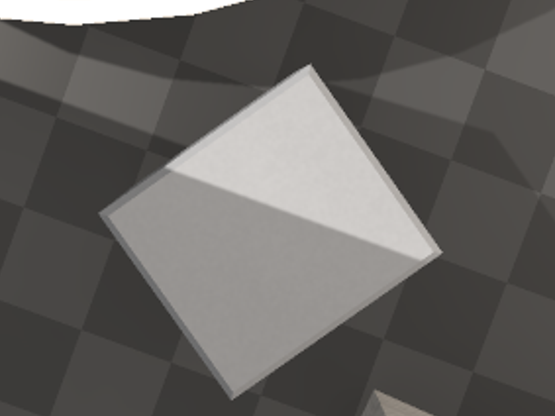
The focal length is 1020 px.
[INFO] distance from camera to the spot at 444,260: 16.6 centimetres
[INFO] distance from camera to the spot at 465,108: 16.4 centimetres
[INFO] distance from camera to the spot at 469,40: 16.2 centimetres
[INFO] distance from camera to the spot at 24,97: 16.1 centimetres
